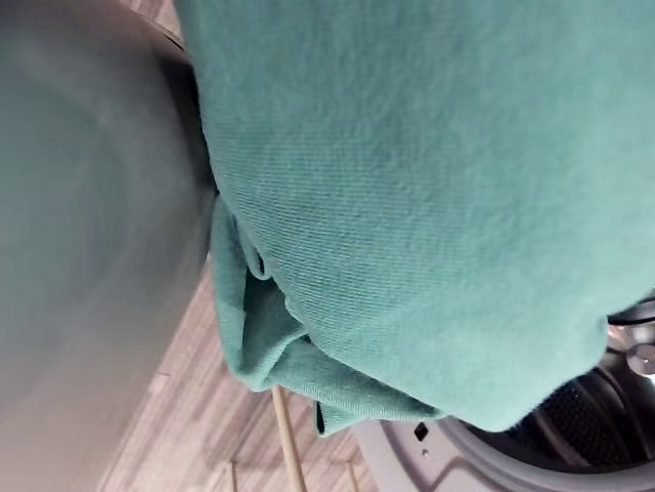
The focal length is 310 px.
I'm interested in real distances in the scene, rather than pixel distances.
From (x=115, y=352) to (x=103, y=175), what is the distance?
0.124 ft

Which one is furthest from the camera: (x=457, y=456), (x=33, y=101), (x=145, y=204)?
(x=457, y=456)

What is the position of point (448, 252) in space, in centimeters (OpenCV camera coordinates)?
(2.3, -0.1, 6.2)

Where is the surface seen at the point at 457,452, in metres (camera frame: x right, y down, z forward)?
(0.112, 0.181, 0.286)

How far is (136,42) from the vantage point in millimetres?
60

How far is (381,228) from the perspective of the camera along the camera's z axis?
0.06m

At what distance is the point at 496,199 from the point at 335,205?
1.20 inches

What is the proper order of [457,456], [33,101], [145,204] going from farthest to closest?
1. [457,456]
2. [145,204]
3. [33,101]

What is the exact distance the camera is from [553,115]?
0.05 metres

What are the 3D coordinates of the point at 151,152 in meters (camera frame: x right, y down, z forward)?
(-0.039, -0.022, 0.066)

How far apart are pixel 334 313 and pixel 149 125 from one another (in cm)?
5.5

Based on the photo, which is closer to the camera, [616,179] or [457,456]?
[616,179]

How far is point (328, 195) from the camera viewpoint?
0.197 ft

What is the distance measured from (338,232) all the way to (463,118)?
3.0cm

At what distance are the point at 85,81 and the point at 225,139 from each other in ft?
0.08

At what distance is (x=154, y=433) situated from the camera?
903 mm

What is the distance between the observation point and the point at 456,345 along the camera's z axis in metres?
0.07

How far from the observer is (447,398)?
0.278ft

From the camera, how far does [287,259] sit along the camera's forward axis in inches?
2.61

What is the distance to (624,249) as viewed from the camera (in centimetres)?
6.3

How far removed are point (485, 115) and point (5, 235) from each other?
7.7cm

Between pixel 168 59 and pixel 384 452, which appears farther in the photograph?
pixel 384 452
